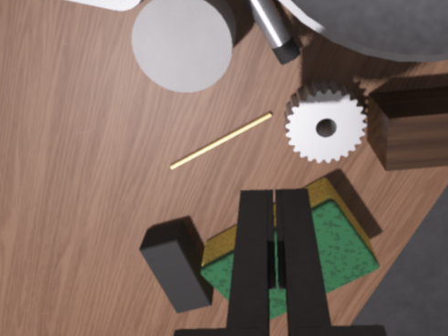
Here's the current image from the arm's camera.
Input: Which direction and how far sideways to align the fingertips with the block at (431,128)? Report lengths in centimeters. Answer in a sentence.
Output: The side offset from the fingertips to the block at (431,128) works out to 9.0 cm right.
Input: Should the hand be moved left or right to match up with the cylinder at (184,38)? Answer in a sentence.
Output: Relative to the gripper, the cylinder at (184,38) is on the left.
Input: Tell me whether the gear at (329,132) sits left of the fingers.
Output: No.
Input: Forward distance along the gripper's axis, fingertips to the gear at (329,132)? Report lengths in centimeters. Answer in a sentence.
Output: The approach-axis offset between the TCP and the gear at (329,132) is 9.4 cm.
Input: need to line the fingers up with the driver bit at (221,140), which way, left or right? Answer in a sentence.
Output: Compared with the jaws, the driver bit at (221,140) is off to the left.
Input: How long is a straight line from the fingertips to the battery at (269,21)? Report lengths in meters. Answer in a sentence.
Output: Right now, the battery at (269,21) is 0.111 m from the gripper tips.
